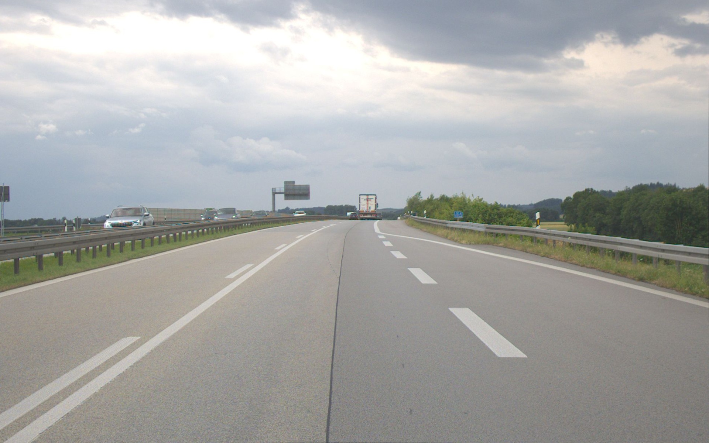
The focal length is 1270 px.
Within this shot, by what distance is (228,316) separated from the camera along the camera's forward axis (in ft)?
55.2

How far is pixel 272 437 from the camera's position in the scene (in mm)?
8414

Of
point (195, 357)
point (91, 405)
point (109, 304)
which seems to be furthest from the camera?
point (109, 304)

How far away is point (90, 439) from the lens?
815 cm

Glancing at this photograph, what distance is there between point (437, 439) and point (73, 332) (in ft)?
24.4

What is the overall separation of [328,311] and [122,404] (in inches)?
335

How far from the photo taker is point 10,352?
1272cm

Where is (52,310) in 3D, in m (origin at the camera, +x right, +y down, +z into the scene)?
(-4.17, 1.29, 17.59)

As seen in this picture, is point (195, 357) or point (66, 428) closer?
point (66, 428)

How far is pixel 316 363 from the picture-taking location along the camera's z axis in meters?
12.1

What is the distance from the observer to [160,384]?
418 inches

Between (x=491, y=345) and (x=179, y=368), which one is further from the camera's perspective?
(x=491, y=345)

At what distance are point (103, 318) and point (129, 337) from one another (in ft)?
8.19

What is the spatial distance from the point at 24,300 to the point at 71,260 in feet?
34.8

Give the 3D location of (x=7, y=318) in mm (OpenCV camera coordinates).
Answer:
(-4458, 1305, 16359)

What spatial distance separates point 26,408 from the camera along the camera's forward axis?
30.6 feet

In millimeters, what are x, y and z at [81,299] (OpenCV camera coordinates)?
(-4162, 1257, 19471)

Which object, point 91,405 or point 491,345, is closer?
point 91,405

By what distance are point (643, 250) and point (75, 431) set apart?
71.8ft

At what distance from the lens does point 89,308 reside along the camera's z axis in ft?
59.4

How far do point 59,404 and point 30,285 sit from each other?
13591 millimetres

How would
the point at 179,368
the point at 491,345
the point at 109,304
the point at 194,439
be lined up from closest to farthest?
the point at 194,439 < the point at 179,368 < the point at 491,345 < the point at 109,304

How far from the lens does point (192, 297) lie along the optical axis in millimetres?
19943
